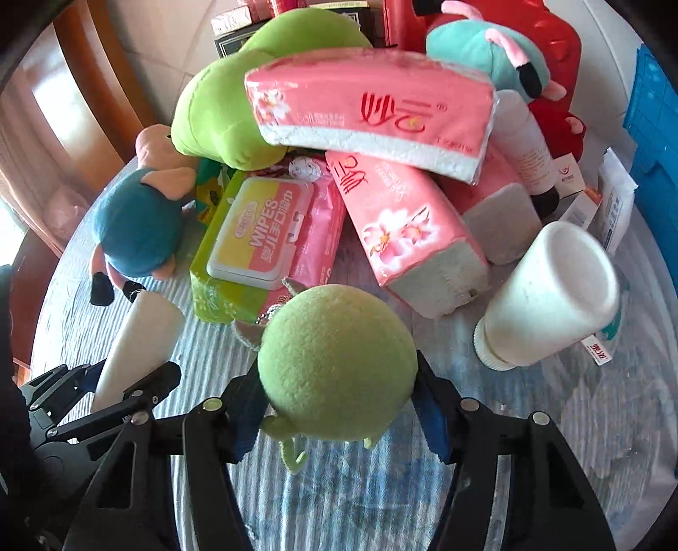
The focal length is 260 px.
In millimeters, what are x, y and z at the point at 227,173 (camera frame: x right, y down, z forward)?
(-106, -109, 217)

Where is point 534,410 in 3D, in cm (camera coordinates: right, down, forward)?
(13.3, 8.3, 12.4)

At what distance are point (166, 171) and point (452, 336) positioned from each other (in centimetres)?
27.3

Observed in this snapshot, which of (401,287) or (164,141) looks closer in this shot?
(401,287)

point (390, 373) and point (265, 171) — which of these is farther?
point (265, 171)

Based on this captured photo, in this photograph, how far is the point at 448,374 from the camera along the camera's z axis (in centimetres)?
14.8

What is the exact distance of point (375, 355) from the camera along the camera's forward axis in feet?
0.271

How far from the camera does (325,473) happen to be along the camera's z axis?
0.128 metres

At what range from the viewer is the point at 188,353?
177mm

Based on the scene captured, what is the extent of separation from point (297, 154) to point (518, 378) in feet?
0.779

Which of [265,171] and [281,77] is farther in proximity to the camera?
[265,171]

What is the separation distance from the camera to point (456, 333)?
0.526ft

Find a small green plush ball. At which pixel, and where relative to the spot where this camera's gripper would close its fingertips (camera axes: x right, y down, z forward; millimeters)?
[337,365], offset (-1, -12, -49)

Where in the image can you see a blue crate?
(653, 140)

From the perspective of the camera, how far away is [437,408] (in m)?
0.075

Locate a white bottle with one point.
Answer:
(547,297)

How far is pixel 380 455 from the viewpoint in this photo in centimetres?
13.0

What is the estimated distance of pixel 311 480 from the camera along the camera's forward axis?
12.7 cm

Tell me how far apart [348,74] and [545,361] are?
218mm

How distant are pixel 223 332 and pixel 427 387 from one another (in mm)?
153
